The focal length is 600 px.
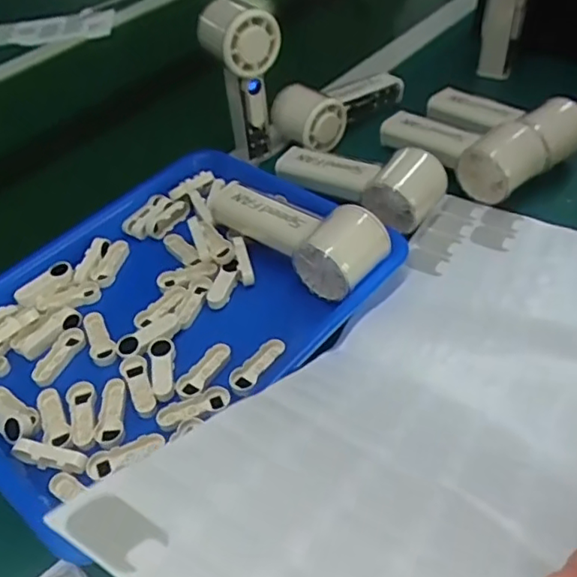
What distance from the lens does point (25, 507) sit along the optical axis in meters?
0.351

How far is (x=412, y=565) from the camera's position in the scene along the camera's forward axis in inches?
9.88

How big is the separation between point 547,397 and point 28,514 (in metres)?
0.331

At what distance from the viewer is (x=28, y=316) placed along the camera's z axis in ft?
1.504

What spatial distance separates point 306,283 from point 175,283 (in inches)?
4.34

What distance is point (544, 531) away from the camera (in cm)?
30.7

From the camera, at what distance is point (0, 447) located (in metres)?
0.394

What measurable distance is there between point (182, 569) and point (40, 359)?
11.01 inches

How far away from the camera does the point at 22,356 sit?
17.50 inches

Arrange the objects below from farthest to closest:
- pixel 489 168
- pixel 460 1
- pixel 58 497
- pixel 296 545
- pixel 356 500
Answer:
pixel 460 1
pixel 489 168
pixel 58 497
pixel 356 500
pixel 296 545

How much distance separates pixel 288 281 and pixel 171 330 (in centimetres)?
10.5

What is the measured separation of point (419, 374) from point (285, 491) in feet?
0.580

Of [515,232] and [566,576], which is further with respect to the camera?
[515,232]

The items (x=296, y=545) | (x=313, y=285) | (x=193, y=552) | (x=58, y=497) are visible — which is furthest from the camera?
(x=313, y=285)

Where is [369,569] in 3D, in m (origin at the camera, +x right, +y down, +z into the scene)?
(0.032, 0.112, 0.240)

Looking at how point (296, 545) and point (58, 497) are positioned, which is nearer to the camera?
point (296, 545)

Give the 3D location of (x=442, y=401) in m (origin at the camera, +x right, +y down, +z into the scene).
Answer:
(0.100, 0.074, 0.394)

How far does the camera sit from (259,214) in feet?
1.622

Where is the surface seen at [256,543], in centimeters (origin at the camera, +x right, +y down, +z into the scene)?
(-1.2, 9.8, 23.1)

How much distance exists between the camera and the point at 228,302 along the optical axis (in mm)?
477

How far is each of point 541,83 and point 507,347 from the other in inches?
15.93

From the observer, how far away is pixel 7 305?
0.474 metres

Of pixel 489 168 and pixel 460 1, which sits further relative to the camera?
pixel 460 1
